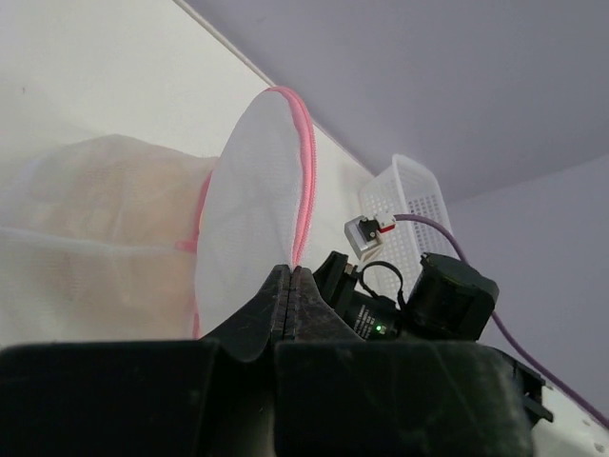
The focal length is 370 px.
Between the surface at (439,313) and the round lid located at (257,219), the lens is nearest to the round lid located at (257,219).
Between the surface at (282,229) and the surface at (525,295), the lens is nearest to the surface at (282,229).
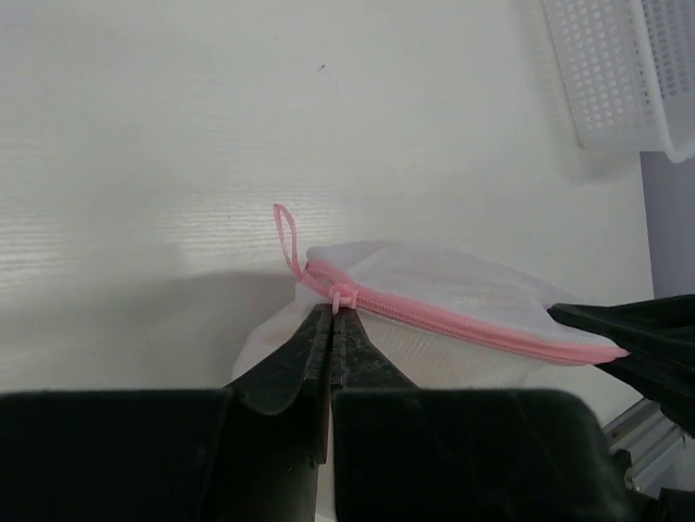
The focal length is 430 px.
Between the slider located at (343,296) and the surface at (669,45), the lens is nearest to the slider located at (343,296).
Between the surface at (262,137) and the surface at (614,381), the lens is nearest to the surface at (262,137).
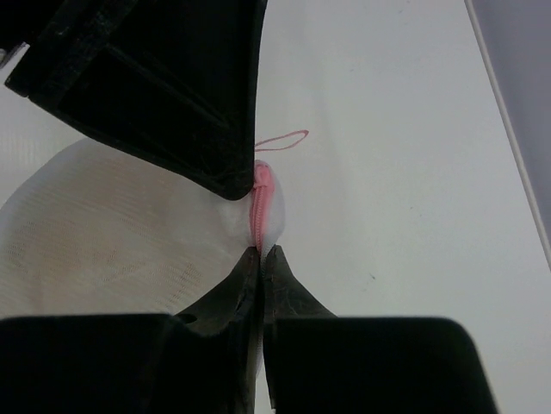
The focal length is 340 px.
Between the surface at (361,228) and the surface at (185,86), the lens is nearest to the surface at (185,86).
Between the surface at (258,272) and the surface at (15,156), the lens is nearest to the surface at (258,272).
